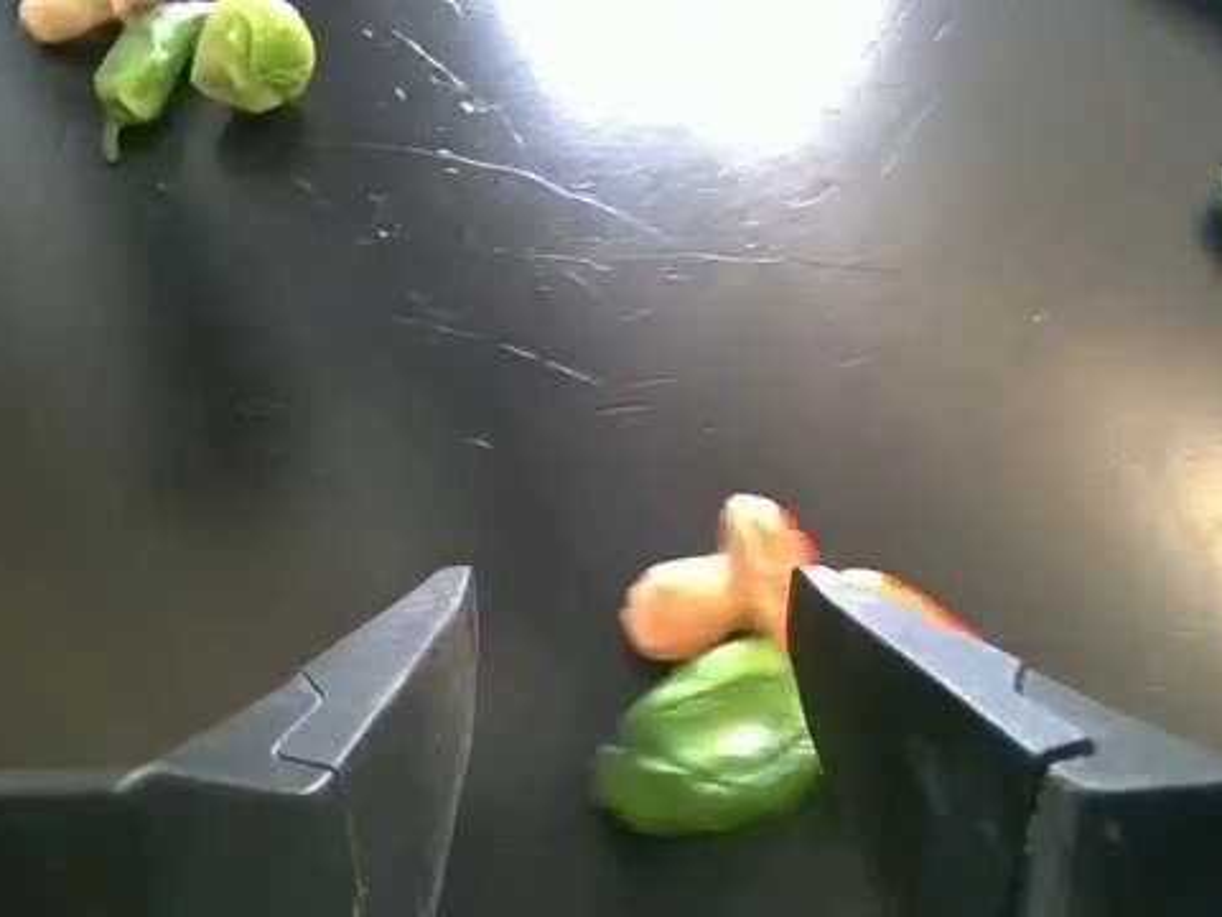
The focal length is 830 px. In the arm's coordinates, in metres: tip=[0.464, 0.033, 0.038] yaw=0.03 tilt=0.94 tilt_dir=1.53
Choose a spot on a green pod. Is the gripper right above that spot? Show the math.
Green pod: pixel (703, 765)
Where the gripper would land: (607, 702)
Offset right in the image ≈ 0.012 m
Offset up in the image ≈ -0.015 m
Image right, in the arm's axes = (cos(yaw), sin(yaw)) = (cos(0.03), sin(0.03)) = (1.000, 0.030)
Image up, in the arm's axes = (-sin(yaw), cos(yaw)) = (-0.030, 1.000)
Move = offset right × image right + offset up × image up = 0.012 × (1.000, 0.030) + (-0.015) × (-0.030, 1.000) = (0.012, -0.015) m
New position = tip + move = (0.464, 0.033) + (0.012, -0.015) = (0.476, 0.018) m
Length of the move = √(0.012² + (-0.015)²) = 0.019 m
Lined up (within 0.02 m)? 0.019 < 0.02, so yes
